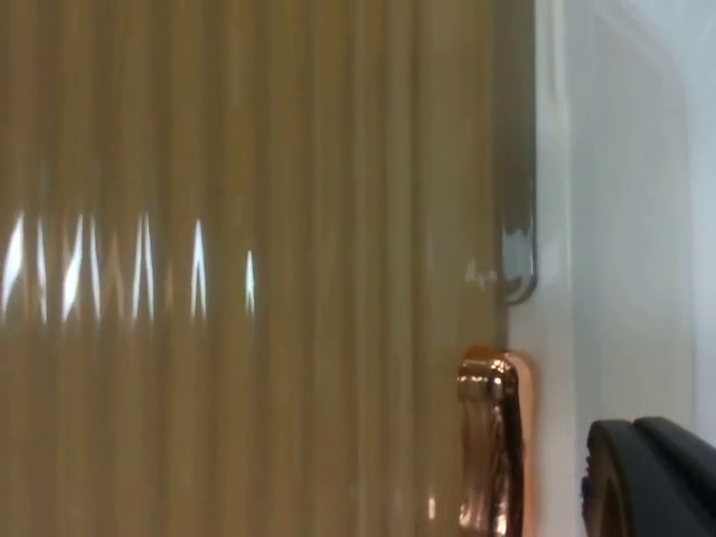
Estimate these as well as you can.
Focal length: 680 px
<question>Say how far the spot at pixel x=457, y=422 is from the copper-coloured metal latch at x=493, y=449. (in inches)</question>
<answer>0.4in</answer>
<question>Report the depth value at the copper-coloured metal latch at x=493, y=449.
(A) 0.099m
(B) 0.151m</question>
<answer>B</answer>
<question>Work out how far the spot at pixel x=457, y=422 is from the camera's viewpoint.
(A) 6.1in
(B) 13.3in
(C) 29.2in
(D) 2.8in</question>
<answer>A</answer>
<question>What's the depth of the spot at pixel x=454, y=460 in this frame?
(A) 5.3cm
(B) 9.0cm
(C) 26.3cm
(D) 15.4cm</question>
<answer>D</answer>
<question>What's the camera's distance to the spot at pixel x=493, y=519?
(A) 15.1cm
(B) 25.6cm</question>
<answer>A</answer>
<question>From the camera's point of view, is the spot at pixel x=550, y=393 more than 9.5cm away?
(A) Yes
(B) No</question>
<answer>A</answer>
